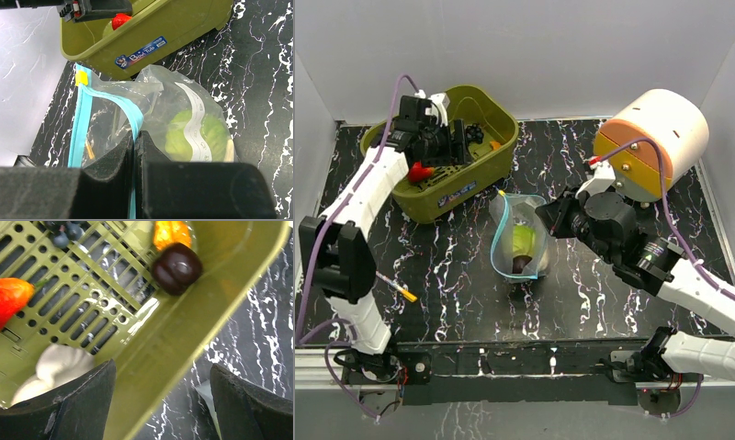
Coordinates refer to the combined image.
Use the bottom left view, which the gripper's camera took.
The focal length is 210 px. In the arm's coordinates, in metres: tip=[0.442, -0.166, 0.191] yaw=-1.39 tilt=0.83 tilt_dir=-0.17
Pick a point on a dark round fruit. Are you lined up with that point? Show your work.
Dark round fruit: at (177, 268)
Where the gripper would land if lowered straight down: (124, 341)
Error right in the image ≈ 0.054 m
Error up in the image ≈ 0.092 m
Image right, in the arm's axes = (cos(yaw), sin(yaw)) = (cos(-1.39), sin(-1.39)) = (0.180, -0.984)
Image up, in the arm's axes = (-sin(yaw), cos(yaw)) = (0.984, 0.180)
Move = error right × image right + error up × image up = 0.054 × (0.180, -0.984) + 0.092 × (0.984, 0.180) = (0.100, -0.037) m
Target = tip + move = (0.442, -0.166) + (0.100, -0.037) = (0.542, -0.203) m
Distance to move = √(0.100² + (-0.037)²) = 0.107 m
Lined up (within 0.02 m)? 0.107 ≥ 0.02, so no
